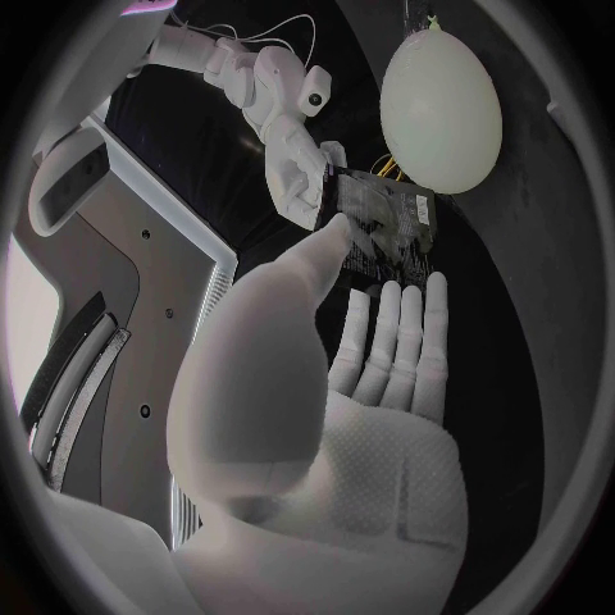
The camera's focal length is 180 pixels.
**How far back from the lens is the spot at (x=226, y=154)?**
~1027 millimetres

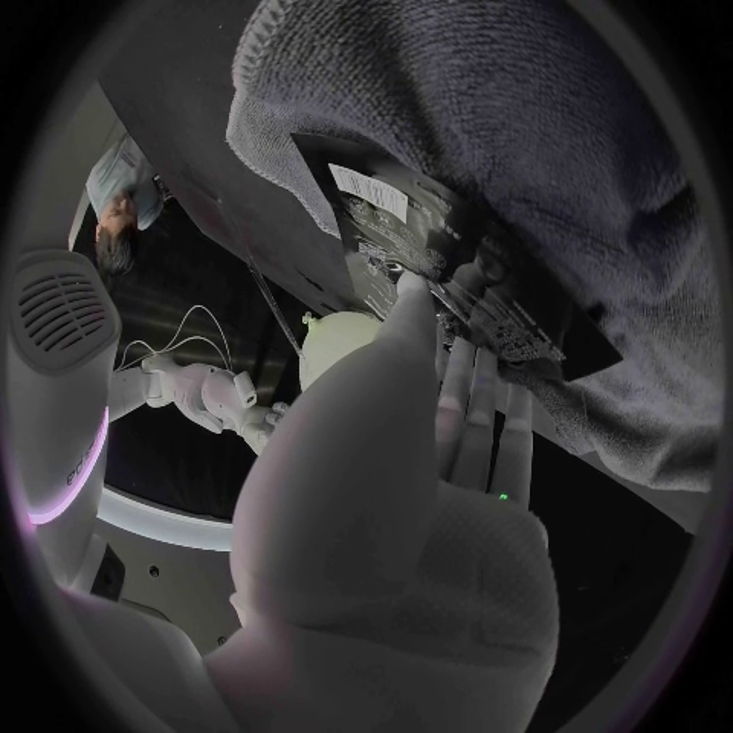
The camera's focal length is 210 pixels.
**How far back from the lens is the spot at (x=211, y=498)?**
~1242 millimetres

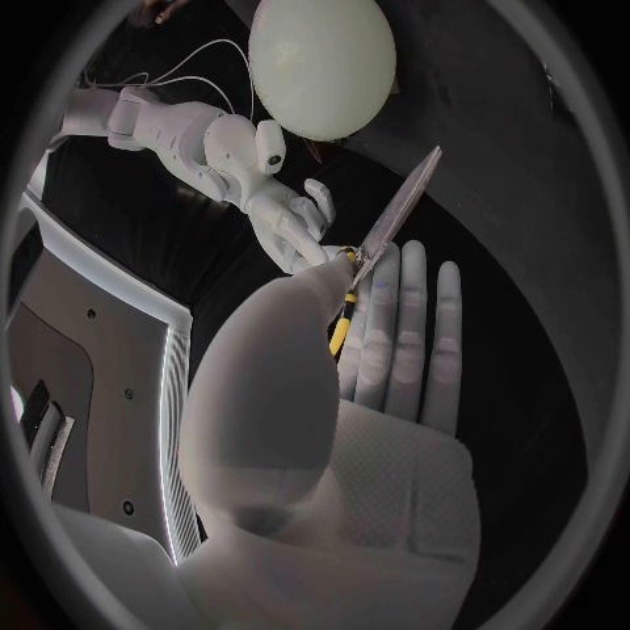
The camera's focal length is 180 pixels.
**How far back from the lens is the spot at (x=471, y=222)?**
~179 millimetres

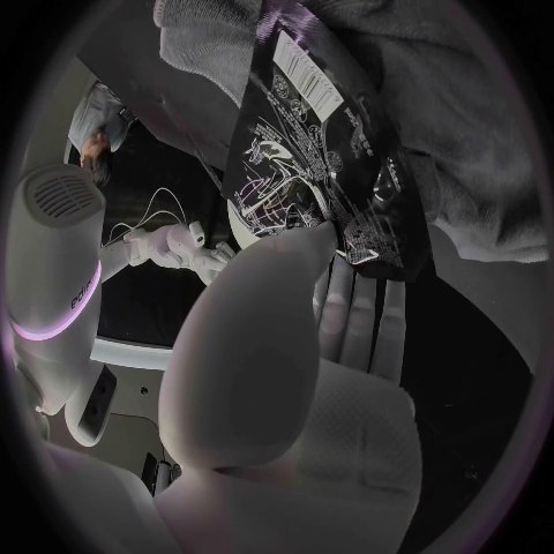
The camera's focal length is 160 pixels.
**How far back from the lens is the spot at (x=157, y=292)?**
~1183 millimetres

